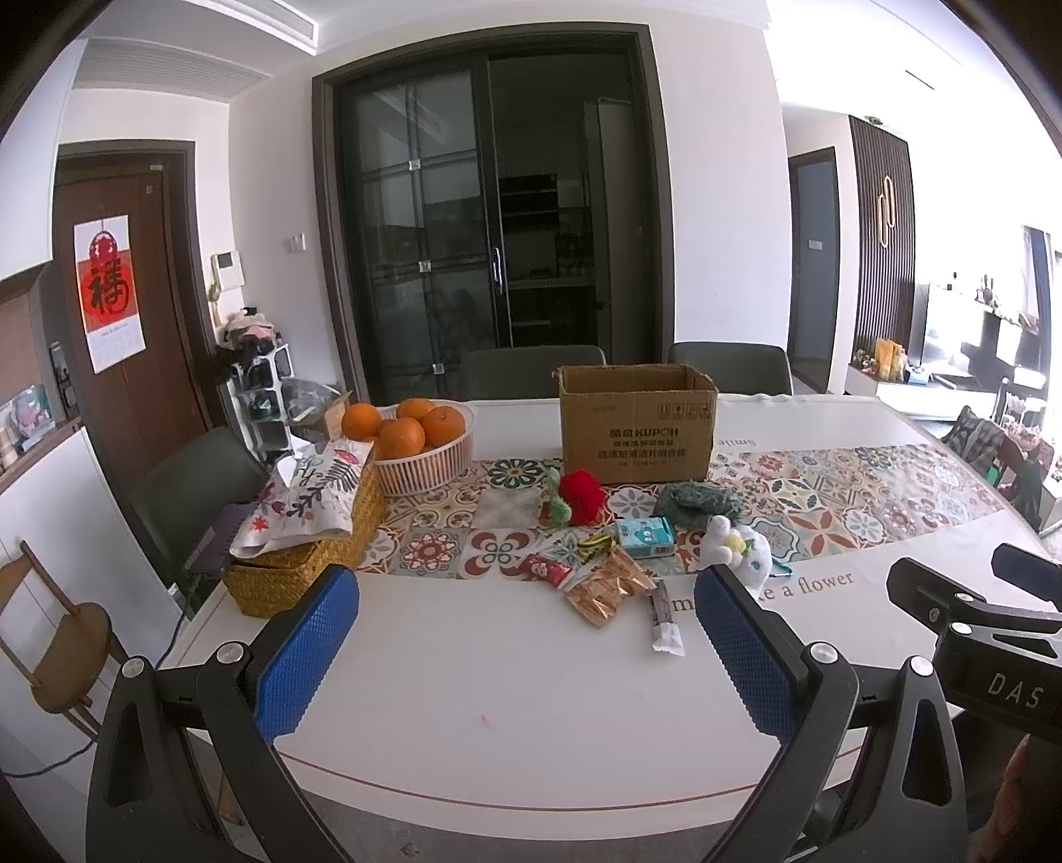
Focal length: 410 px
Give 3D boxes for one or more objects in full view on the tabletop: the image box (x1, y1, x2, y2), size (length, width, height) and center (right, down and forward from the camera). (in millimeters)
1. white snack stick: [647, 579, 684, 657], [84, 30, 16], [138, 196, 380] mm
2. brown snack bag: [565, 546, 654, 628], [76, 61, 35], [87, 172, 417] mm
3. red snack packet: [519, 554, 572, 588], [59, 22, 18], [15, 165, 462] mm

